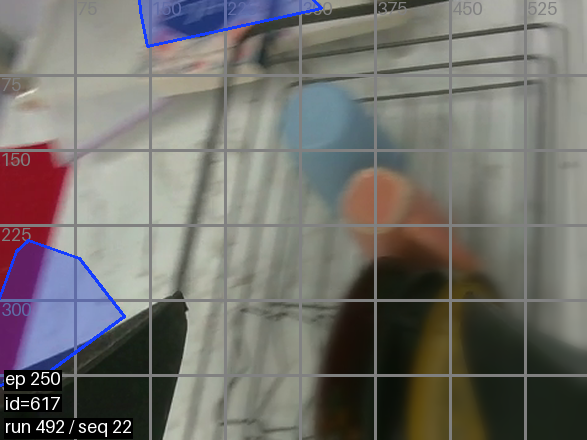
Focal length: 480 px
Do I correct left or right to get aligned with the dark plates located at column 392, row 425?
right

